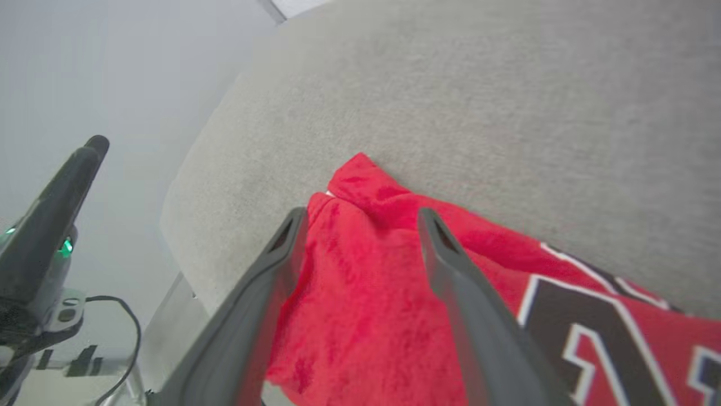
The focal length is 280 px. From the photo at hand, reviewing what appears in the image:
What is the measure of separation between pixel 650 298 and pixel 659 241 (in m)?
0.030

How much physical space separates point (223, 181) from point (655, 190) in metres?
0.410

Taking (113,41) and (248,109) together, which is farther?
(113,41)

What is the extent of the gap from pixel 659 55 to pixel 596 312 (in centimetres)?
15.7

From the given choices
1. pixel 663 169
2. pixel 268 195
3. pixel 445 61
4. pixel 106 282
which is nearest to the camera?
pixel 663 169

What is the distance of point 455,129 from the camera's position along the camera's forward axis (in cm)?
20.3

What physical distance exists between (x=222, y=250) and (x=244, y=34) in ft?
2.758

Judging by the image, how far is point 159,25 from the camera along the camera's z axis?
757mm

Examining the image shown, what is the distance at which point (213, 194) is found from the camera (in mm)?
376

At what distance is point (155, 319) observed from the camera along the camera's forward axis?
3.529ft

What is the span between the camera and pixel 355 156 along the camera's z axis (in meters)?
0.237

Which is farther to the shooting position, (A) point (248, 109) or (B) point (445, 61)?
(A) point (248, 109)

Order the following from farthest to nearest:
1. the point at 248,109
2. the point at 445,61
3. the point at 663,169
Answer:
the point at 248,109 > the point at 445,61 > the point at 663,169

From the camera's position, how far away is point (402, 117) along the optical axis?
237 millimetres

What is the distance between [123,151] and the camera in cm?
77.7

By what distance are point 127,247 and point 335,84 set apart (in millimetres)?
961

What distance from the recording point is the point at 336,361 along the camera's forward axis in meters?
0.157

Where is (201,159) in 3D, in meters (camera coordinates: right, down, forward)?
(-0.261, -0.067, 0.452)

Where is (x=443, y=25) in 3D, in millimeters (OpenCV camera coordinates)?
(81, -167, 260)

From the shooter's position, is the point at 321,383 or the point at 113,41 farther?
the point at 113,41

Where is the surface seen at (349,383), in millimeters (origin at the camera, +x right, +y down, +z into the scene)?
(-5, 100, 146)

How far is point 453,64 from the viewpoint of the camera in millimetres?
231

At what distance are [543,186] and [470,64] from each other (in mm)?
123
